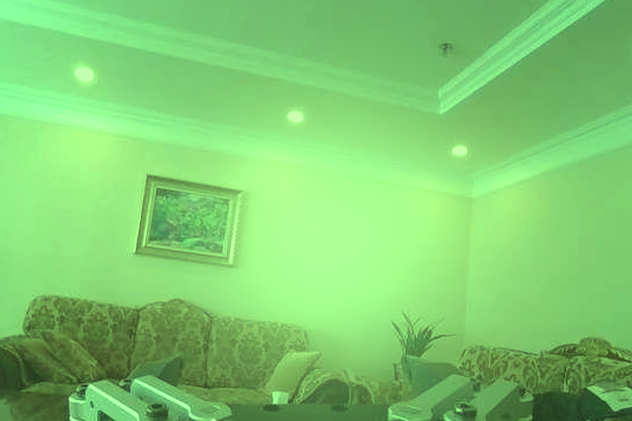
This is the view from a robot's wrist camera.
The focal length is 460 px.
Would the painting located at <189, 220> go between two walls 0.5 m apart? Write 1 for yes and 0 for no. 0
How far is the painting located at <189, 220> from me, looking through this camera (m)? 3.63 m
